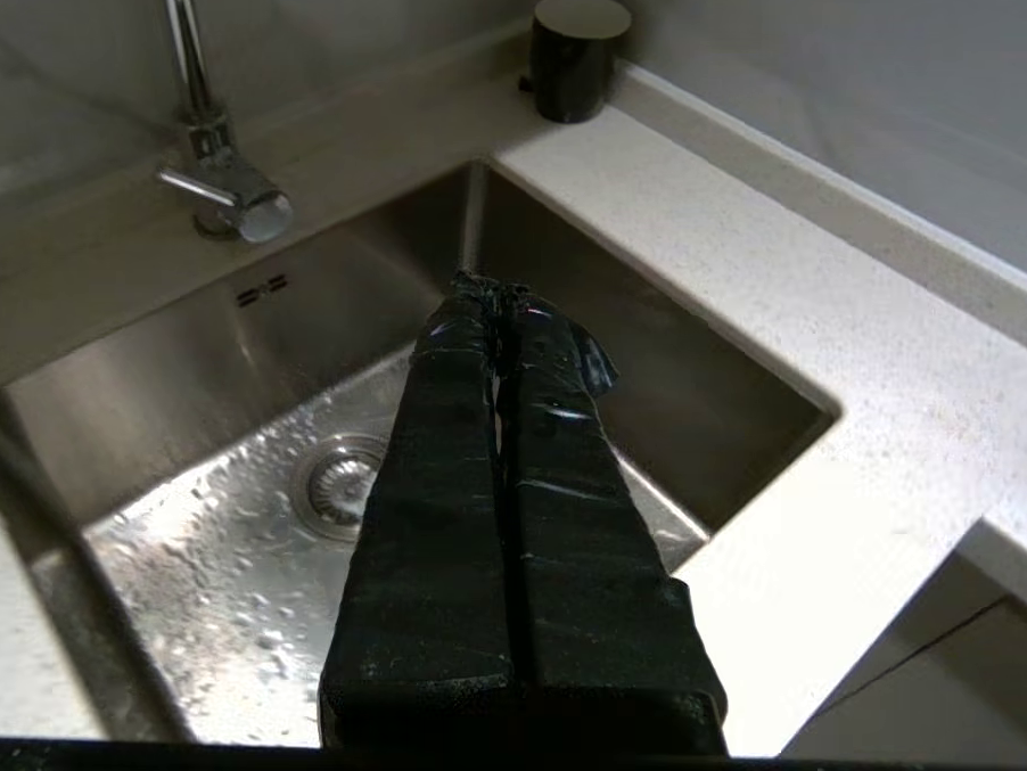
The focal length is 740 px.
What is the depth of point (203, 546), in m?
0.667
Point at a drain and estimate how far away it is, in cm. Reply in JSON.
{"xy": [338, 470], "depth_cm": 72.7}
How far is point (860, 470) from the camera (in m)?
0.487
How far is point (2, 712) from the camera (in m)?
0.383
